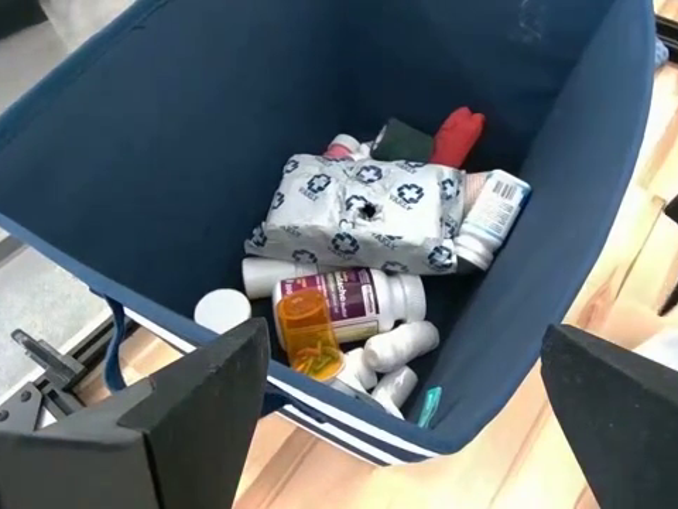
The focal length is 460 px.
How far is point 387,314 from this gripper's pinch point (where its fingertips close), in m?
0.290

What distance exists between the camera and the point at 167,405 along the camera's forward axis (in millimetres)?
66

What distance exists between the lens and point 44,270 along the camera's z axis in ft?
5.065

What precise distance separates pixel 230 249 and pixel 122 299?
0.251 metres

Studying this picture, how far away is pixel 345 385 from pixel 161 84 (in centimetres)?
26.4

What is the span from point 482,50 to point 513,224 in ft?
0.516

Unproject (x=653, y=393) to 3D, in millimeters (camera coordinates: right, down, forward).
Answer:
(48, 21, 67)

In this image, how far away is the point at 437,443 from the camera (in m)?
0.148

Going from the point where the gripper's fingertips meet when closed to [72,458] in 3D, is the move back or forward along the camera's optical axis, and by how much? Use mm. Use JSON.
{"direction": "back", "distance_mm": 63}

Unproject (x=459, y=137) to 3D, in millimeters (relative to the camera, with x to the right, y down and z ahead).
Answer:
(123, -119, 460)

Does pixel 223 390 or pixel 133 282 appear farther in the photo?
pixel 133 282

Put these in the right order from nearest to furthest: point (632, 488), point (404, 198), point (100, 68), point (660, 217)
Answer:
1. point (632, 488)
2. point (100, 68)
3. point (404, 198)
4. point (660, 217)

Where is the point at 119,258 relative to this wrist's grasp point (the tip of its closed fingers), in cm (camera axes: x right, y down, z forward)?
(-16.6, -1.8, 21.1)

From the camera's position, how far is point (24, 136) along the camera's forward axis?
0.805 ft

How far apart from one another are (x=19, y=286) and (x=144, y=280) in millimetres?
1468

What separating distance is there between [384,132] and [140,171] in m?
0.246

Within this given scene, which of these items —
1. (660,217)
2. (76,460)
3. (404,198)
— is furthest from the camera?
(660,217)

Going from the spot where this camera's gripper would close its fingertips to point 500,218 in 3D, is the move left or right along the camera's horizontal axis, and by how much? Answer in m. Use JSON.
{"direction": "right", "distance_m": 0.125}

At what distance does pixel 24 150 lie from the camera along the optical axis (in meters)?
0.247

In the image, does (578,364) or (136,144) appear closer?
(578,364)

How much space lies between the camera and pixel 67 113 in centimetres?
26.4

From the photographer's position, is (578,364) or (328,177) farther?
(328,177)

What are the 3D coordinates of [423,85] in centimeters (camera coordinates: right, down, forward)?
(8.7, -17.3, 46.7)

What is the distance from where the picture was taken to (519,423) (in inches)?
15.36

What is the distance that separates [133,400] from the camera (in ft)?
0.220

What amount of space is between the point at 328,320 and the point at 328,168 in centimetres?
15.8

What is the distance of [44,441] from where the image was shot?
0.042m
